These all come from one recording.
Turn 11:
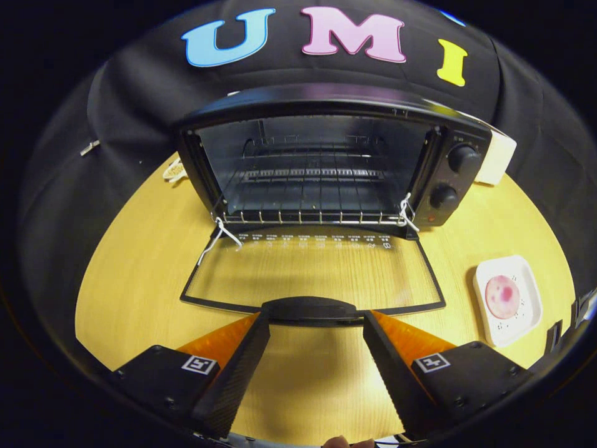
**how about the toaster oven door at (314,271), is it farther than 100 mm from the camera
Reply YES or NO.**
YES

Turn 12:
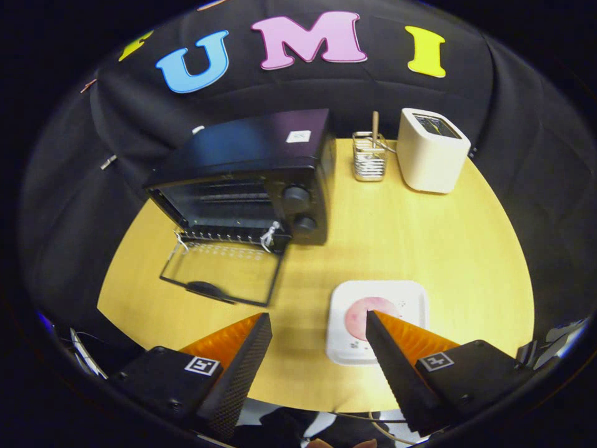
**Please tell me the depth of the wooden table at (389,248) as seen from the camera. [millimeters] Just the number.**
345

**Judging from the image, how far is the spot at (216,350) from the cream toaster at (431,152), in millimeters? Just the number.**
453

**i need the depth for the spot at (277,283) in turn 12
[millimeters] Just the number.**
352

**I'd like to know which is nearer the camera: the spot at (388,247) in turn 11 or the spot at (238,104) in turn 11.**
spot at (238,104) in turn 11

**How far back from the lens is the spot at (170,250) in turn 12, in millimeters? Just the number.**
440

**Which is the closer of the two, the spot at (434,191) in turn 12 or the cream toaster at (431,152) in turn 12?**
cream toaster at (431,152) in turn 12

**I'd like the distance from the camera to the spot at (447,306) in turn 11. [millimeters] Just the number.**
187

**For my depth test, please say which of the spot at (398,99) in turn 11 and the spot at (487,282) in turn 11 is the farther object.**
spot at (487,282) in turn 11

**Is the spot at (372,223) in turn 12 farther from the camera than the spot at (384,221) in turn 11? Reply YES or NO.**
YES

